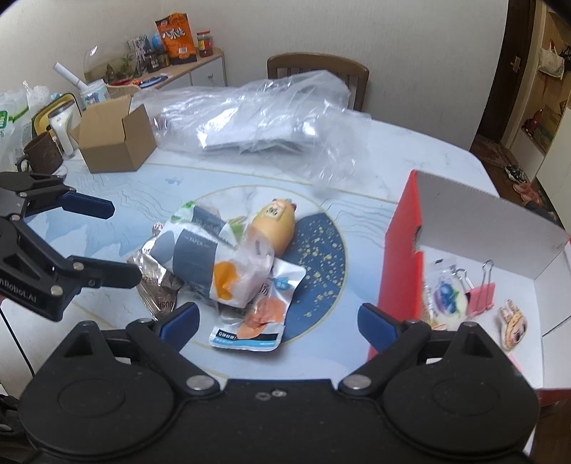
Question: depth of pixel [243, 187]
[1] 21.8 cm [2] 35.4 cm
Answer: 2

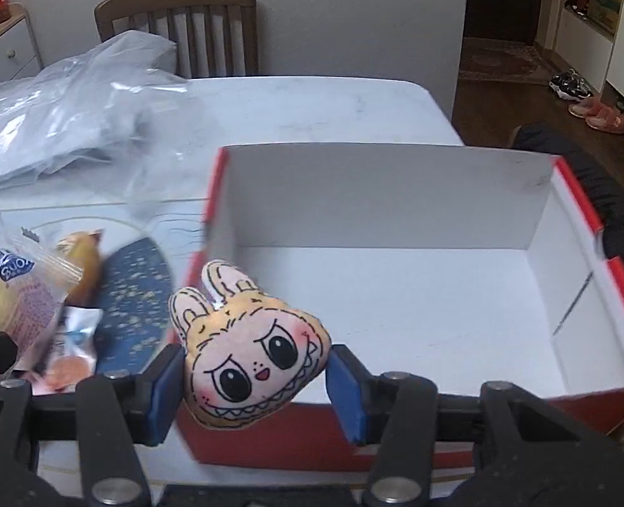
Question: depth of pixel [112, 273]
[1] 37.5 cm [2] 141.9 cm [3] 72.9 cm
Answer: 1

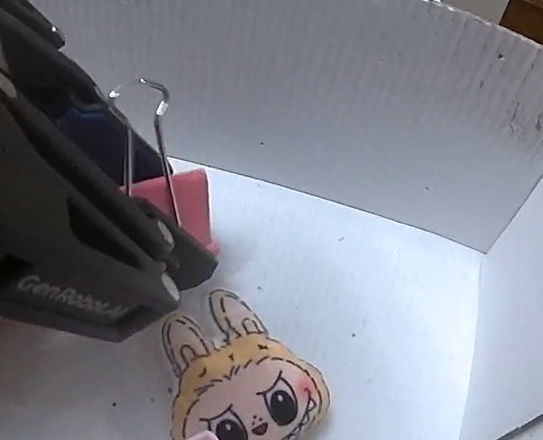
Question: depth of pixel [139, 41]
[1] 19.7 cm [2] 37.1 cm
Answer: 1

